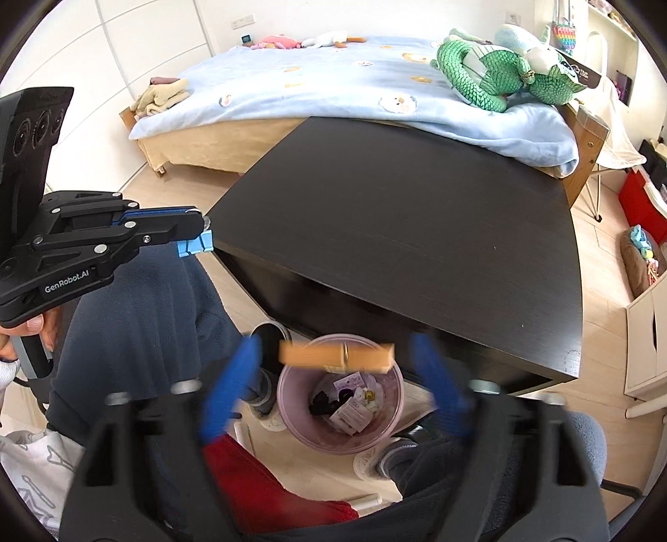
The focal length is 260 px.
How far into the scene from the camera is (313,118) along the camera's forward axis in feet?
1.743

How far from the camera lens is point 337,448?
33.6 cm

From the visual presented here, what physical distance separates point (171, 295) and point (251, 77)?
107.7 cm

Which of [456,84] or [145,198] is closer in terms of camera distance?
[456,84]

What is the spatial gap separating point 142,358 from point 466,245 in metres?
0.381

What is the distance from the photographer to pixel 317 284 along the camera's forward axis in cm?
29.8

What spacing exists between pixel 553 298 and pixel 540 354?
80mm

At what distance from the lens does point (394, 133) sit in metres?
0.454

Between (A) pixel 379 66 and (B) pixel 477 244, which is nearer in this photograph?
(B) pixel 477 244

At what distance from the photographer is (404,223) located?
1.060 ft

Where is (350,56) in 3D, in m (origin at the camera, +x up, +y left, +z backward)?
(0.957, -0.078, -0.852)

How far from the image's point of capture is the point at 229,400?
3.12 inches

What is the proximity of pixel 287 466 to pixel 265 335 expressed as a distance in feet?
1.120

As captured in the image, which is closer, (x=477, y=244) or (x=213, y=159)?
(x=477, y=244)

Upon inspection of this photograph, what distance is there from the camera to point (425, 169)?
1.249ft

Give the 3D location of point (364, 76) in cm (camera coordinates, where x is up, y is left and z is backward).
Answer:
(61.1, -9.8, -63.4)

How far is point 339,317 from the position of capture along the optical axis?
1.442 feet

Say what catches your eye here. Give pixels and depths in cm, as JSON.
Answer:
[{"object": "tan box", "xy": [336, 357], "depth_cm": 11.2}, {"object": "pink bin", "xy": [287, 413], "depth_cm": 37.9}]
